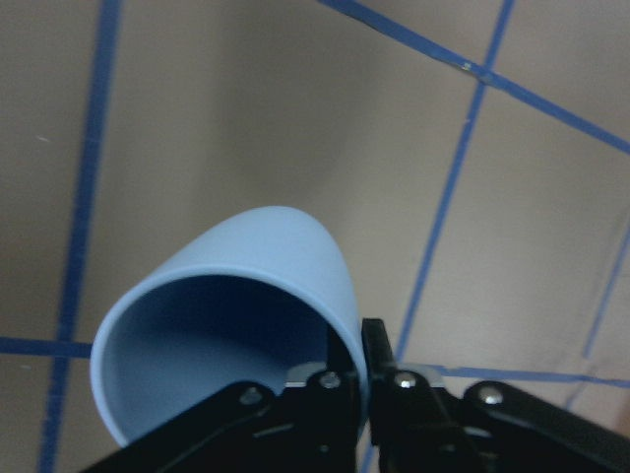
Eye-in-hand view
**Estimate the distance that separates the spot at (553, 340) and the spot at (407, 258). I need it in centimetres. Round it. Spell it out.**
Eighteen centimetres

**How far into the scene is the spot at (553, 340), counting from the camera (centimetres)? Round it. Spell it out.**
Forty-one centimetres

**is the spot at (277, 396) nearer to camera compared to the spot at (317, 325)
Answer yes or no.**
Yes

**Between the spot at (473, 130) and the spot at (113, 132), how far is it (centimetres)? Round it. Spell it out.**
Twenty-four centimetres

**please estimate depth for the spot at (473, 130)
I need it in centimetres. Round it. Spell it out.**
Thirty-three centimetres

